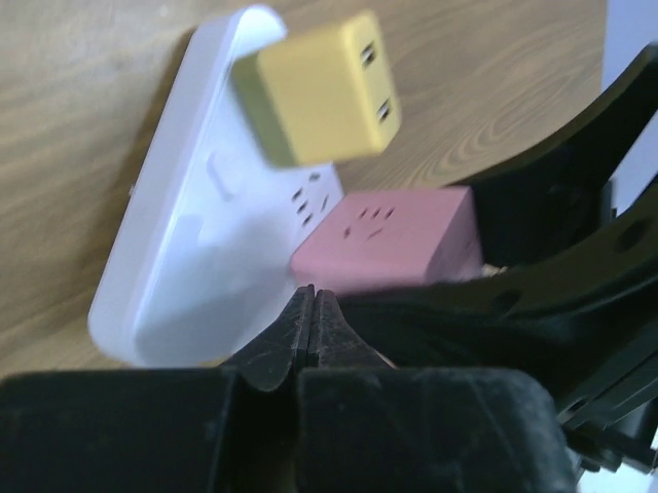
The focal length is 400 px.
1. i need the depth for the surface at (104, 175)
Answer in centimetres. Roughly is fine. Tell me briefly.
Looks like 15 centimetres.
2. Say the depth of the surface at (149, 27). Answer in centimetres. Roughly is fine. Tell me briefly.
It's roughly 15 centimetres from the lens.
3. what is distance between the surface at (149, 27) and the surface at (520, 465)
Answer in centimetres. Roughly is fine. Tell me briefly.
Straight line: 18 centimetres.
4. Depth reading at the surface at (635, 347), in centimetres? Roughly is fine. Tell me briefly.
About 8 centimetres from the camera.
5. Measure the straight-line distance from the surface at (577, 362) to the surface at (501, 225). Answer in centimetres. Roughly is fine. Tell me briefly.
Estimated: 9 centimetres.
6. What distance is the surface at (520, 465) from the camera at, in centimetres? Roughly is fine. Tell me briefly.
Looks like 3 centimetres.
